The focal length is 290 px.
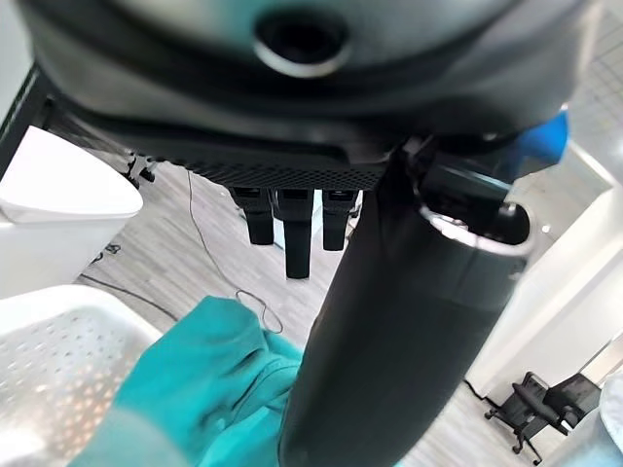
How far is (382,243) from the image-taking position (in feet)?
0.23

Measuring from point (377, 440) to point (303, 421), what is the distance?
0.03 metres

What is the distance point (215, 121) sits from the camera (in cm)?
5.9

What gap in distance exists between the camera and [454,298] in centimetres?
6.2

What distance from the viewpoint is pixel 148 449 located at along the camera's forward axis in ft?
0.53

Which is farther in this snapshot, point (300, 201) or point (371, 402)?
point (300, 201)

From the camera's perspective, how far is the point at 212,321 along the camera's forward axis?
0.18 meters

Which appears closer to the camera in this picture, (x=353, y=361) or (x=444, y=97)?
(x=444, y=97)

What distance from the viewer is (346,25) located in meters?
0.05

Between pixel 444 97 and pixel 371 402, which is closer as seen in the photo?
pixel 444 97

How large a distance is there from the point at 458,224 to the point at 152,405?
18.9 cm

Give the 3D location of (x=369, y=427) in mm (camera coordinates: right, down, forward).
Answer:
(13, 53, 86)

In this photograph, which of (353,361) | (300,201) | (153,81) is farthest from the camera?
(300,201)

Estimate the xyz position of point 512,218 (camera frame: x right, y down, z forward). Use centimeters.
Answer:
(3.9, -0.5, 6.1)

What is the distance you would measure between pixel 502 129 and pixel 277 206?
11.4cm

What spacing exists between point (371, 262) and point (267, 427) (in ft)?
0.43

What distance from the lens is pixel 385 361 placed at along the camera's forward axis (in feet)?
0.24

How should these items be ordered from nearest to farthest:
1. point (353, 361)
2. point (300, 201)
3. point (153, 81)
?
point (153, 81), point (353, 361), point (300, 201)

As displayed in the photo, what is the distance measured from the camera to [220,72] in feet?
0.17

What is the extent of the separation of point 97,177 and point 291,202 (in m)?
1.23

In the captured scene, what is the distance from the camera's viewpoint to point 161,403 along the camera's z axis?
0.537 feet

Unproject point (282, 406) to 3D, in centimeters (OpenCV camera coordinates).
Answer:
(-2.3, 8.7, 15.9)

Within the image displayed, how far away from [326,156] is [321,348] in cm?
5.5
